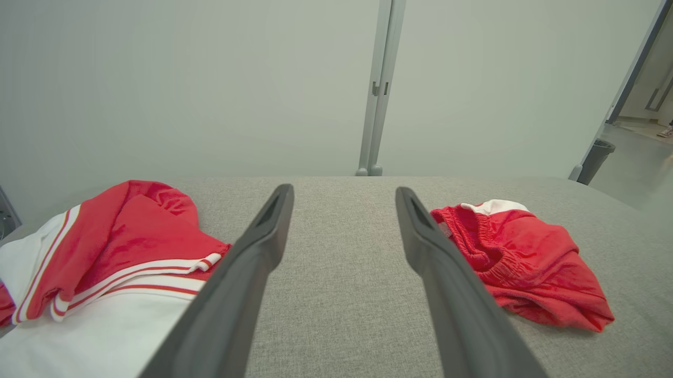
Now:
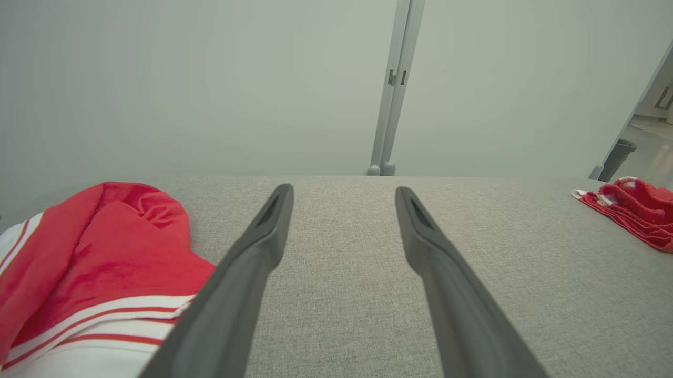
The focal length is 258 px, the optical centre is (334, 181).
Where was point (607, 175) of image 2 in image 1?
[587, 175]
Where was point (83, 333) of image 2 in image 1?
[123, 284]
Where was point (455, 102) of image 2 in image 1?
[434, 110]
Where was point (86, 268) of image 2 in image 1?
[122, 241]
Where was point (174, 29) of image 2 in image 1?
[180, 49]
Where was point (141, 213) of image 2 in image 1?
[159, 204]
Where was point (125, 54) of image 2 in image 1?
[137, 72]
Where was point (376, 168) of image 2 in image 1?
[364, 170]
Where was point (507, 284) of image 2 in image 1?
hidden
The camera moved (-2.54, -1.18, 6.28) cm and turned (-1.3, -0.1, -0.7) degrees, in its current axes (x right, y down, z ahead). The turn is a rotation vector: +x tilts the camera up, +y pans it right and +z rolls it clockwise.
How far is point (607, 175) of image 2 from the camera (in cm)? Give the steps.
In image 1: (587, 175)
Lens distortion: too large to triangulate
Estimated depth ~ 96.4 cm
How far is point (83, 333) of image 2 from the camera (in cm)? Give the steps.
In image 1: (123, 284)
Lens distortion: too large to triangulate
Estimated depth ~ 14.3 cm
